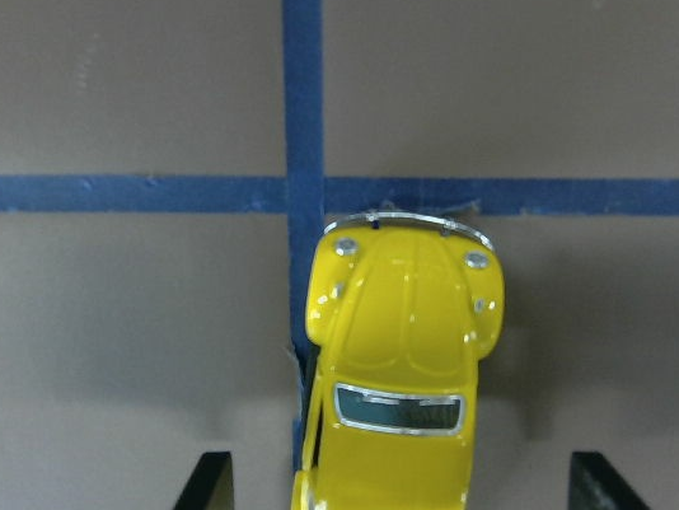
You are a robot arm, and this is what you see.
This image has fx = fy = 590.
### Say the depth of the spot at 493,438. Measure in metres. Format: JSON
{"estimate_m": 0.172}

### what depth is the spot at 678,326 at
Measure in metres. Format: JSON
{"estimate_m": 0.163}

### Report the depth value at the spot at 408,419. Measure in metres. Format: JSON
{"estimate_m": 0.132}

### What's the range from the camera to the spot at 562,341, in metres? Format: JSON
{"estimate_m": 0.165}

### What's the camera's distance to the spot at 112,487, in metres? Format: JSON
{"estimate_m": 0.178}

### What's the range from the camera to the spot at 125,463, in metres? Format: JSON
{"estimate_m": 0.176}

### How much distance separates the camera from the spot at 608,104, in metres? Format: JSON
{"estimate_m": 0.152}

